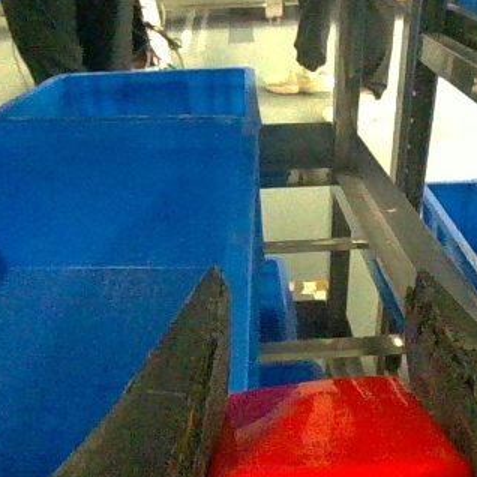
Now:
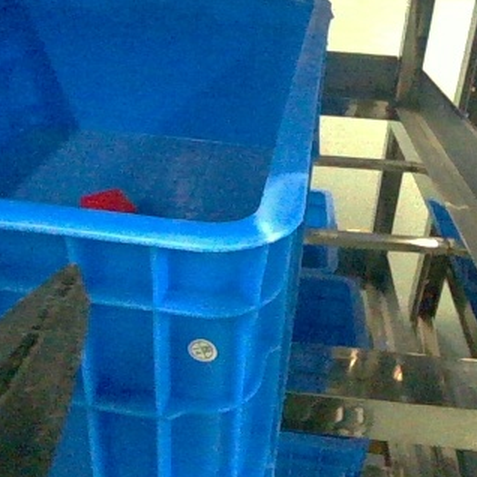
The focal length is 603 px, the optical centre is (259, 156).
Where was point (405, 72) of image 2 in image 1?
[341, 139]
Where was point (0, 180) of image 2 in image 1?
out of view
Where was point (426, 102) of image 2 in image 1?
[364, 168]
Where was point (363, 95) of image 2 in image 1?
[303, 163]
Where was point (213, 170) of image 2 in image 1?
[157, 303]
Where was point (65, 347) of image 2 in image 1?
on the gripper
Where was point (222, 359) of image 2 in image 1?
out of view
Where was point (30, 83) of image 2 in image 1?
out of view
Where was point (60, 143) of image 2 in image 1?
out of view
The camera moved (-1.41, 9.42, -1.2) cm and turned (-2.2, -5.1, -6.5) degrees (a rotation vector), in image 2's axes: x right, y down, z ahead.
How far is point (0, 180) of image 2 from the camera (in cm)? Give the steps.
In image 1: out of view, so can't triangulate
Depth by eye ~ 55.8 cm
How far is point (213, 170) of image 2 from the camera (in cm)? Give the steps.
In image 1: (157, 303)
Lens distortion: small
With the camera's turn undone = (157, 303) rotated by (2.2, 5.1, 6.5) degrees = (198, 268)
Parallax in y = 268 - 170 = 98 px
Pixels from centre = 268 - 156 = 112 px
Depth = (focal length * move down - pixels from centre * move ahead) / parallax = (603 * 9.42 - 112 * (-1.2)) / 98 = (5680.26 - (-134.4)) / 98 = 5814.66 / 98 = 59.3 cm
